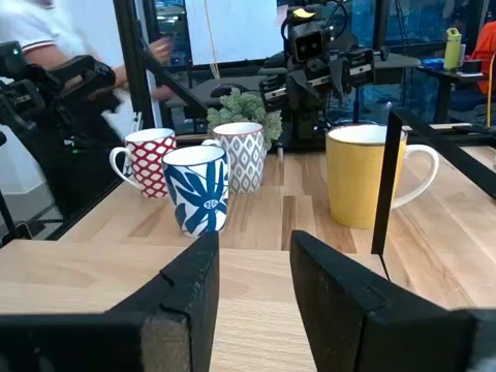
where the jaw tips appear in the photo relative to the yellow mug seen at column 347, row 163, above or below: below
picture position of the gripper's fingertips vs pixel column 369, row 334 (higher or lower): higher
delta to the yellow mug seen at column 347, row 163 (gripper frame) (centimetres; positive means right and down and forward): (13.4, 6.0, 28.9)
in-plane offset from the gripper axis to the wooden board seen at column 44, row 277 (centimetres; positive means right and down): (-18.4, 13.7)
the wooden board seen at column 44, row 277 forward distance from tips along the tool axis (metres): 0.170
